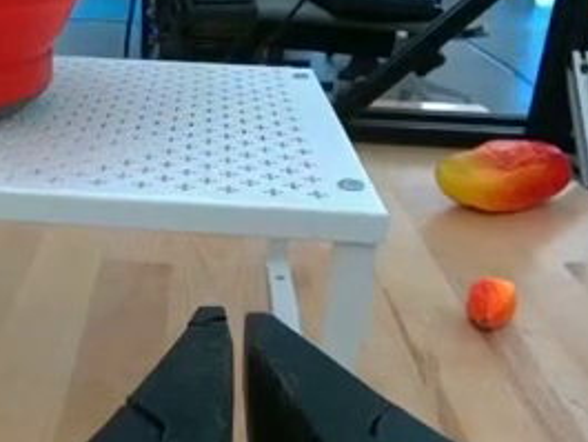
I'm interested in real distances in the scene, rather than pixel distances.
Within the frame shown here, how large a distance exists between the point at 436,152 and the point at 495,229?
18.4 cm

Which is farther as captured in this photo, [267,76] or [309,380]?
[267,76]

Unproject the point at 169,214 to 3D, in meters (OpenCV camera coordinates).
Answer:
(-0.043, -0.002, 0.243)

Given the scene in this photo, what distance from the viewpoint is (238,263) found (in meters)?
0.498

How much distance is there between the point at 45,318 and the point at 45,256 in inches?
3.05

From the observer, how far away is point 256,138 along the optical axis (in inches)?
12.29

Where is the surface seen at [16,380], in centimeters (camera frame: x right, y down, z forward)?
(-14.2, 8.3, 35.2)

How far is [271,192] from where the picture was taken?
257 mm

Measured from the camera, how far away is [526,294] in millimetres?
505

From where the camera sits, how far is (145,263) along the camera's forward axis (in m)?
0.482

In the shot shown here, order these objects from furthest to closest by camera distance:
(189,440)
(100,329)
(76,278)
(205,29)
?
(205,29)
(76,278)
(100,329)
(189,440)

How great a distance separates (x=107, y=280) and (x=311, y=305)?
131mm

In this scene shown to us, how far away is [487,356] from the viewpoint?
0.432m

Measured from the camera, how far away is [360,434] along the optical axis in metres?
0.070

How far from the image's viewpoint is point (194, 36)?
707mm

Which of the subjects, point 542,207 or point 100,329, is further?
point 542,207

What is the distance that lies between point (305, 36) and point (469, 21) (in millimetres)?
382

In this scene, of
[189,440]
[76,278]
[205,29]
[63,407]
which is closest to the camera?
[189,440]

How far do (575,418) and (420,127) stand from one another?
440 millimetres

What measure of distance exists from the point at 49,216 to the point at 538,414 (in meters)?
0.272

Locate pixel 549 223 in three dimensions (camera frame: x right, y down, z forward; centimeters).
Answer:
(19.9, 0.2, 61.9)

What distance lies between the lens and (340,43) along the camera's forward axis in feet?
3.627

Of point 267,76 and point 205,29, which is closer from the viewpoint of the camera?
point 267,76
